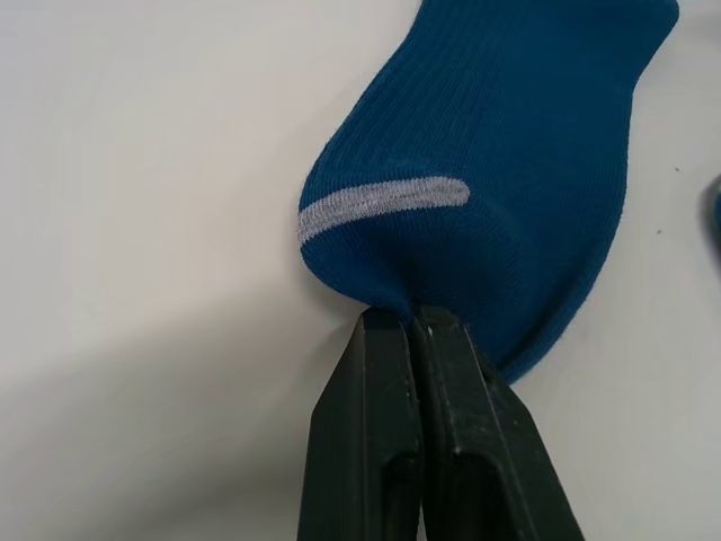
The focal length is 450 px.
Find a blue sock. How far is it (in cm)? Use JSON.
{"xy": [464, 194], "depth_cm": 9.8}
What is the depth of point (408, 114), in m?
0.119
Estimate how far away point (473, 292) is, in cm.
9.6
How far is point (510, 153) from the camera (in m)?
0.123
